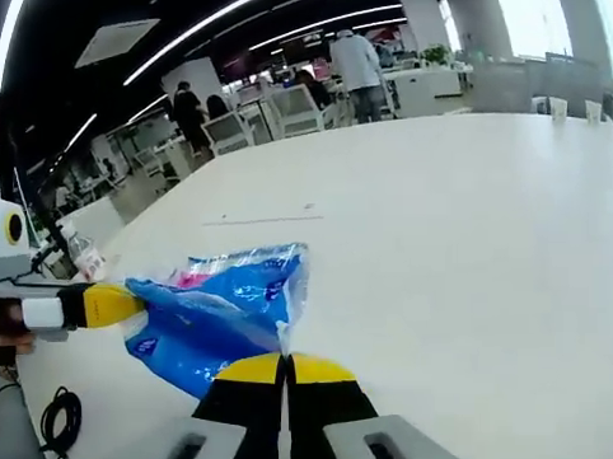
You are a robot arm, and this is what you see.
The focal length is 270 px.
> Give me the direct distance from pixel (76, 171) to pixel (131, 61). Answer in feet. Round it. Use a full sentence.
As the crow flies, pixel (76, 171) to pixel (131, 61) is 9 ft.
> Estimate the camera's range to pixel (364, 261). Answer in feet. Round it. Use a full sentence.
The distance between the lens and pixel (364, 261) is 1 ft.
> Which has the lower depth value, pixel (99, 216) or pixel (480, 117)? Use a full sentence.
From the camera's viewpoint, the closer of pixel (99, 216) and pixel (480, 117) is pixel (480, 117).
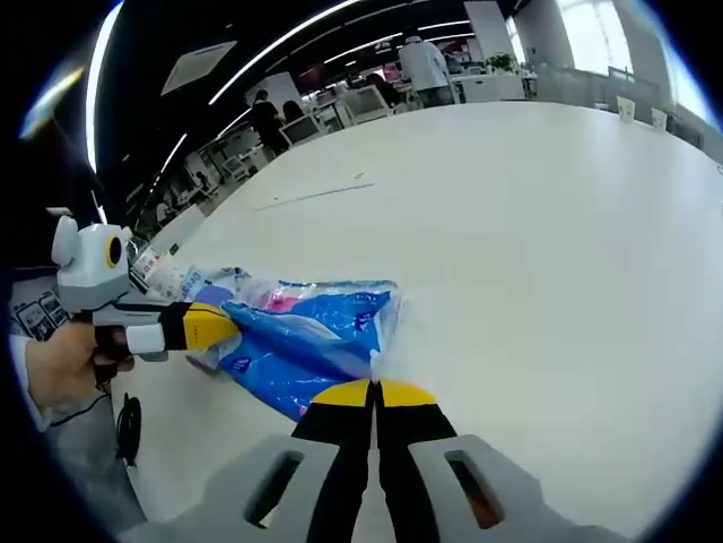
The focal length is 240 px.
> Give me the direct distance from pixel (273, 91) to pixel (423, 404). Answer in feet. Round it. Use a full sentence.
As the crow flies, pixel (273, 91) to pixel (423, 404) is 21 ft.
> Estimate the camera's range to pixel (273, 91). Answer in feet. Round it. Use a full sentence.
The distance between the lens and pixel (273, 91) is 13 ft.
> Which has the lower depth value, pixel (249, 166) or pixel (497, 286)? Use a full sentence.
From the camera's viewpoint, the closer of pixel (249, 166) and pixel (497, 286) is pixel (497, 286).
